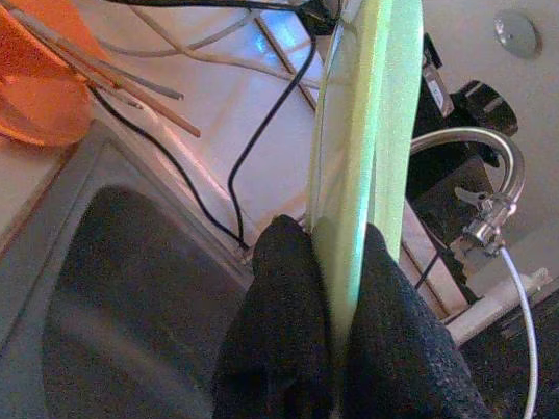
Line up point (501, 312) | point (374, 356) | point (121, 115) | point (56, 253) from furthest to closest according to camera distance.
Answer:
point (501, 312) > point (121, 115) > point (56, 253) > point (374, 356)

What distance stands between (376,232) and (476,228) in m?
0.345

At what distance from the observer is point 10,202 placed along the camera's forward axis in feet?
0.754

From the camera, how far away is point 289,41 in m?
0.473

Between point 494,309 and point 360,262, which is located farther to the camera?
point 494,309

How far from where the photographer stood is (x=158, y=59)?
472mm

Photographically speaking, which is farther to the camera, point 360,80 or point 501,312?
point 501,312

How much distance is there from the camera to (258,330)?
0.207ft

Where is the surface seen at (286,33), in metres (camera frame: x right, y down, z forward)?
(0.009, -0.197, 0.469)

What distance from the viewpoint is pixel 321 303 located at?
0.224 feet

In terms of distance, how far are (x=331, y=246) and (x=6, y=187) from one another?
232 millimetres

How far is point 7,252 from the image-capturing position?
20.1 centimetres

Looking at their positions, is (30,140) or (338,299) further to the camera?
(30,140)

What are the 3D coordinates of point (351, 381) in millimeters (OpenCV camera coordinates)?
(11, 27, 66)

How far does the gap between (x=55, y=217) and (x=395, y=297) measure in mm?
251

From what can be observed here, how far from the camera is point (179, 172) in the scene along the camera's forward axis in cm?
53.0

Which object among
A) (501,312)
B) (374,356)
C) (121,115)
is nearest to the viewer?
(374,356)

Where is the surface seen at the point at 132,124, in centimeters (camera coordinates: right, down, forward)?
(-16.9, -9.8, 48.4)

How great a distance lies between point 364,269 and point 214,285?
0.476 metres

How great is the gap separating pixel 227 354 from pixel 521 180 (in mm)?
397

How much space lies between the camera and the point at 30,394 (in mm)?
165

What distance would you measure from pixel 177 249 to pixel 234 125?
17.2 cm

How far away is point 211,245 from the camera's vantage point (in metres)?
0.523
